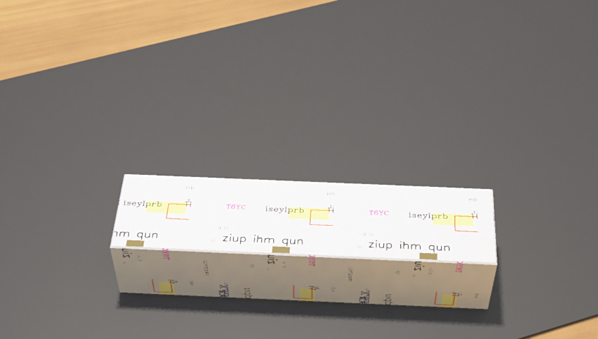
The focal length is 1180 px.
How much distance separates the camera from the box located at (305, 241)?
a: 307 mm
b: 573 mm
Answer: b
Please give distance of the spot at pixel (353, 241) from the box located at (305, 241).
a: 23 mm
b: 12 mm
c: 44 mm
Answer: a
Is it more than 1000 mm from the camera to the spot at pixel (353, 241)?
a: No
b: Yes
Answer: a
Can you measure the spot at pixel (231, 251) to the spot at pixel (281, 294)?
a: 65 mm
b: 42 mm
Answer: b
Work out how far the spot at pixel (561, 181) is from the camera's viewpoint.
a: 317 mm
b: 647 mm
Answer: b
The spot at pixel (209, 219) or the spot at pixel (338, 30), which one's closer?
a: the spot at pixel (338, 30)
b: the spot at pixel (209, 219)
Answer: b
